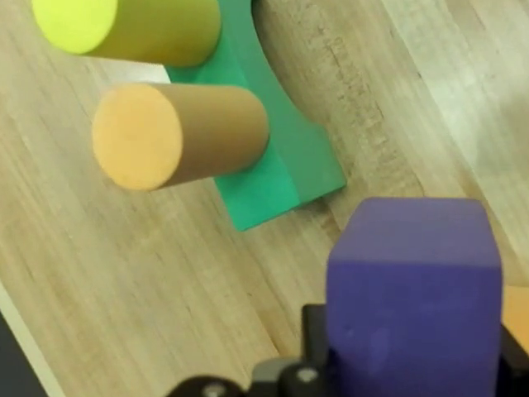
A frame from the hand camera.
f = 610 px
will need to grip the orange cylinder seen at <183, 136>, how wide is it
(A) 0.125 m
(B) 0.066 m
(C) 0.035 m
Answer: (C)
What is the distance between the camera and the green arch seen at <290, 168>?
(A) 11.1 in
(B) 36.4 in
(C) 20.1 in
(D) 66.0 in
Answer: (A)
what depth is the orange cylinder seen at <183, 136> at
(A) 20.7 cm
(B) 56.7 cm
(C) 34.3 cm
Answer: (A)
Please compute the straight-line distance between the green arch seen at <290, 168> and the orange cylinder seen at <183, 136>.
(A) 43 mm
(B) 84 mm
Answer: (B)
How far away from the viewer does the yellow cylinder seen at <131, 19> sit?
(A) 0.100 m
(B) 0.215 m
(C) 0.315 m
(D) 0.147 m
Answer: (B)
